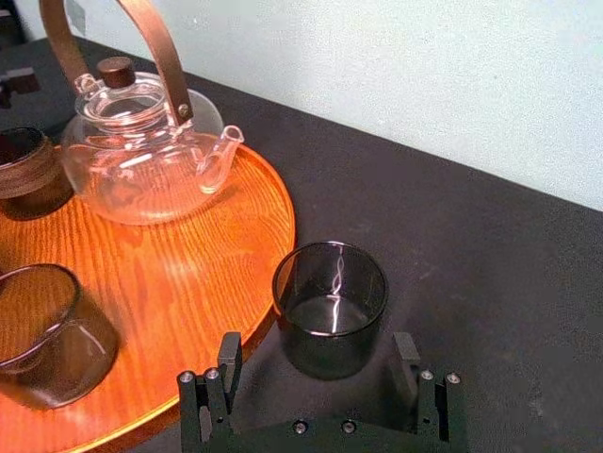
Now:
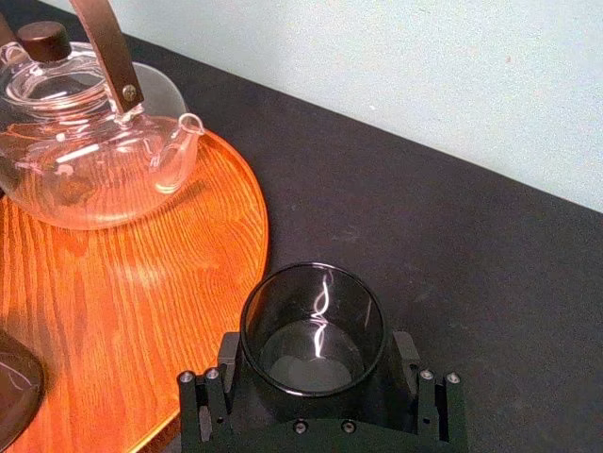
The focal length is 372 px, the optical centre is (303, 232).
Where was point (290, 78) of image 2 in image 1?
[308, 98]
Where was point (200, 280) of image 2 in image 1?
[238, 264]
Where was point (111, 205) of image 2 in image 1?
[164, 202]
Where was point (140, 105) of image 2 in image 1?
[190, 120]
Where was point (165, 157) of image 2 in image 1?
[209, 162]
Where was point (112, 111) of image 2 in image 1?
[167, 126]
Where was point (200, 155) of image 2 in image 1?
[232, 164]
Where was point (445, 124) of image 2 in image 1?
[445, 133]
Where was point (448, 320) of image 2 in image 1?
[449, 293]
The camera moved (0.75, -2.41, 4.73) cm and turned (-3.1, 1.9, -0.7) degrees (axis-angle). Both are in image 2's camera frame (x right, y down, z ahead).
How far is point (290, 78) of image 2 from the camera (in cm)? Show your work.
Same point in image 1: (308, 98)
Lens distortion: small
Without the rotation = (308, 98) rotated by (3.1, -1.9, 0.7) degrees = (297, 75)
Shift in x = 297 - 290 = 7 px, too small to triangulate
Estimated depth ≈ 40.4 cm
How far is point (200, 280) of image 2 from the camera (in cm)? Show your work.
Same point in image 1: (238, 264)
Lens distortion: small
Without the rotation = (238, 264) rotated by (3.1, -1.9, 0.7) degrees = (225, 243)
Shift in y = 243 - 280 = -37 px
Pixels from centre = 243 - 232 = 11 px
Depth = (focal length · move down - pixels from centre · move ahead) / shift = (372 · (-2.41) - 11 · 4.73) / (-37) = (-896.52 - 52.03) / (-37) = -948.55 / (-37) = 25.6 cm
